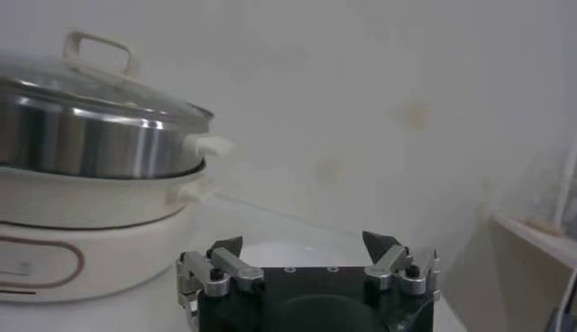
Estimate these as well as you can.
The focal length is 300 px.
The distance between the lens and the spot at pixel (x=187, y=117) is 14 inches.
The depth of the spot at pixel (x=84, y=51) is 28 inches.
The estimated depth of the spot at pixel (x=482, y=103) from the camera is 27 inches.
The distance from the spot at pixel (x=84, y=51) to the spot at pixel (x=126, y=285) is 25 inches.
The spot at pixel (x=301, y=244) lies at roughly 24 inches from the camera.
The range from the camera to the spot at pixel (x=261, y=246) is 20 inches.
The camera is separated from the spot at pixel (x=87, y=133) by 11 inches.
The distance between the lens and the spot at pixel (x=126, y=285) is 14 inches.
